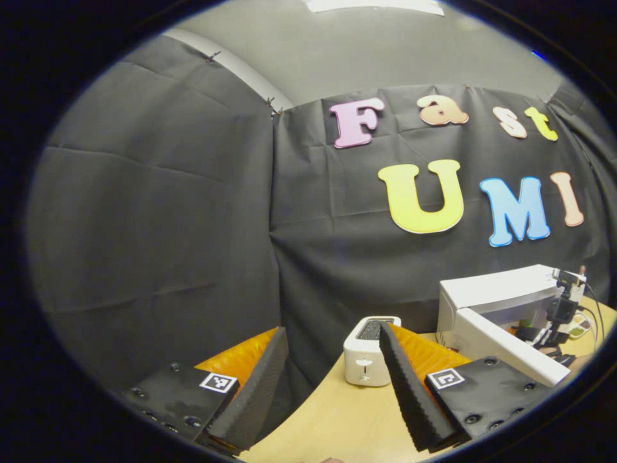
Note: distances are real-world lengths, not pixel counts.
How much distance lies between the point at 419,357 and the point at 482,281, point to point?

About 61.2 cm.

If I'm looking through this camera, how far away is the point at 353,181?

About 86.1 cm.

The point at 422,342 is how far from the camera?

About 9.9 cm.

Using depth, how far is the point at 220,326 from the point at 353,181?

About 83.2 cm.

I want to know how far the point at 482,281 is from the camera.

About 45.2 cm.

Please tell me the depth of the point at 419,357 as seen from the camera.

About 8.2 cm.

